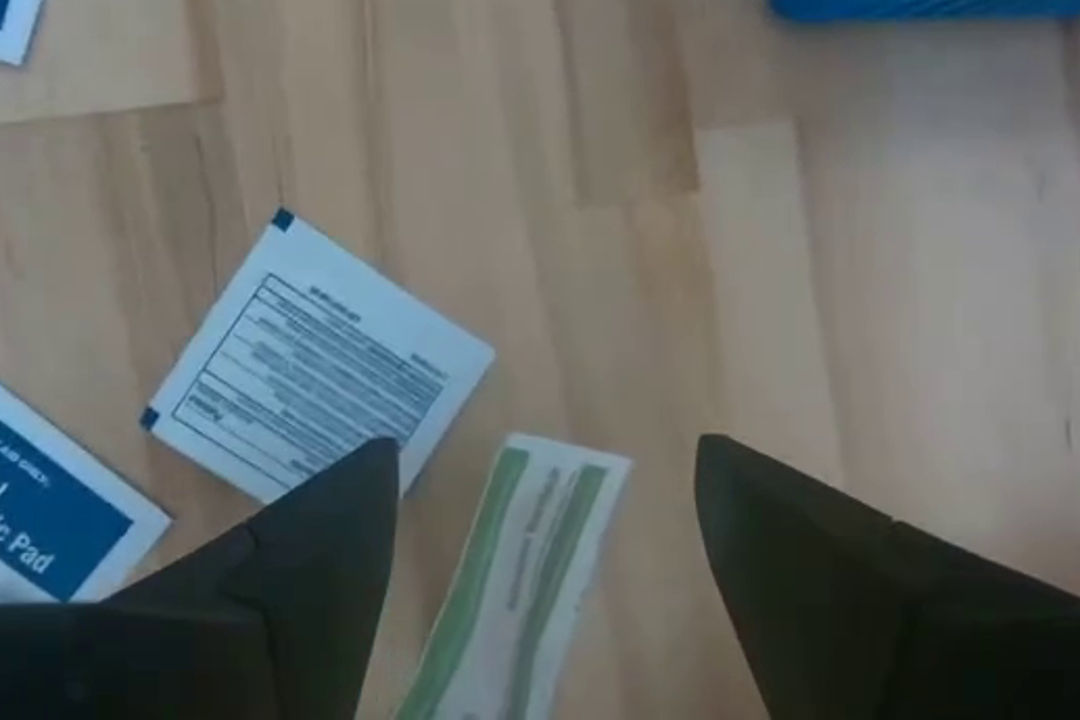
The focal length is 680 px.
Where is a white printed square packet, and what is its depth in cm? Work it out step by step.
Position in the image: (322, 387)
Opposite edges: (207, 313), (428, 460)
Apparent size = √((428 − 207)² + (460 − 313)²) = 265 px
Actual size ≈ 5.1 cm
Depth = focal length × actual size ÷ apparent size = 680 × 5.1 ÷ 265 = 13.1 cm
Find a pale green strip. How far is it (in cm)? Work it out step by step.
Position in the image: (517, 574)
Opposite edges: (455, 570), (576, 610)
Apparent size = √((576 − 455)² + (610 − 570)²) = 127 px
Actual size ≈ 2.6 cm
Depth = focal length × actual size ÷ apparent size = 680 × 2.6 ÷ 127 = 13.9 cm
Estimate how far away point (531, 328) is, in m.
0.136
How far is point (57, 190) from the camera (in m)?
0.125
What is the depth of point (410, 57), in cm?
13.2
